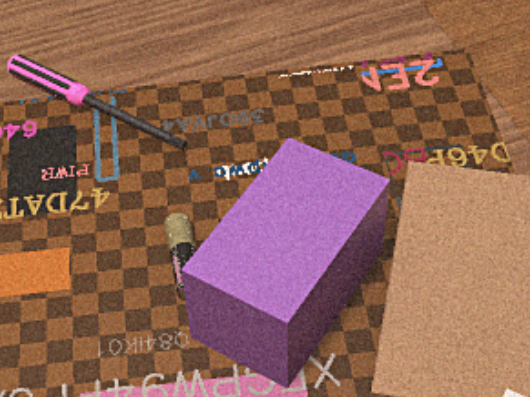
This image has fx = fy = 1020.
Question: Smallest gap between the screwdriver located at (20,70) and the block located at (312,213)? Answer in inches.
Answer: approx. 2.9in

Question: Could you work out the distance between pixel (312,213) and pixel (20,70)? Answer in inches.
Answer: approx. 9.6in

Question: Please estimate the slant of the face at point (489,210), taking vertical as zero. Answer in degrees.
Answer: approx. 90 deg

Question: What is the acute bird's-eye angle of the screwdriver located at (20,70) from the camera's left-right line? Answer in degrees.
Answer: approx. 33 deg

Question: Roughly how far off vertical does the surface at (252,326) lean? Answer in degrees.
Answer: approx. 0 deg

